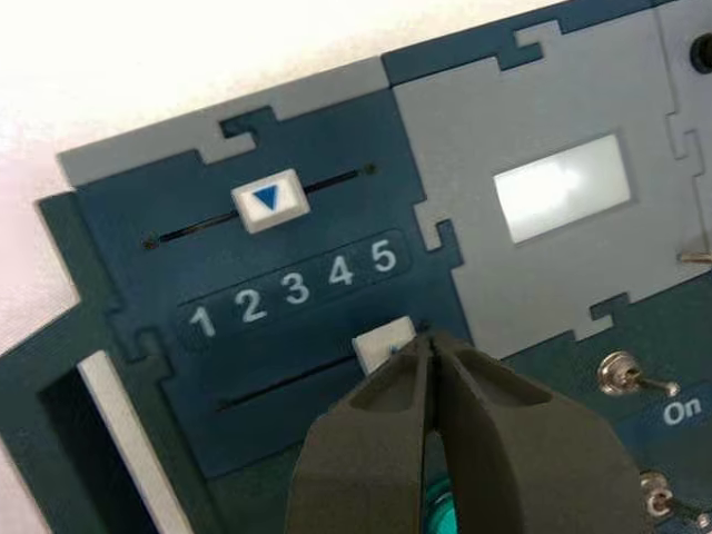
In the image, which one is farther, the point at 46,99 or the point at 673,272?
the point at 46,99

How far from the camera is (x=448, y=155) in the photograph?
15.7 cm

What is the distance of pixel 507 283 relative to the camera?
0.538 feet

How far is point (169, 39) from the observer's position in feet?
0.715

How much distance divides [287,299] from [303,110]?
59 millimetres

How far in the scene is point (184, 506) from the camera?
0.524 feet

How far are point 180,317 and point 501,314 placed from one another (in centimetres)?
10.5

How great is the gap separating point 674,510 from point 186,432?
18.3 cm

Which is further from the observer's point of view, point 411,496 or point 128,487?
point 128,487

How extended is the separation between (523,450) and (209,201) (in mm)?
115

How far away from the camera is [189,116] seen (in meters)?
0.147

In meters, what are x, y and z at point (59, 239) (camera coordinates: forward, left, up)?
(0.146, 0.085, 0.008)

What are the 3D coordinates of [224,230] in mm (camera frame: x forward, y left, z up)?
(151, 40, 11)

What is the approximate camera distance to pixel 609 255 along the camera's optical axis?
167mm

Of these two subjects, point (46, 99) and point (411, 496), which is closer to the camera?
point (411, 496)

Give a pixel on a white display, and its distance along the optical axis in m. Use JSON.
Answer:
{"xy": [563, 187], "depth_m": 0.163}

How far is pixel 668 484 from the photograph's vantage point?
18.2cm

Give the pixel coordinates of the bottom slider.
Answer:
[382, 344]

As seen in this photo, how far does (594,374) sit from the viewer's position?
172 millimetres
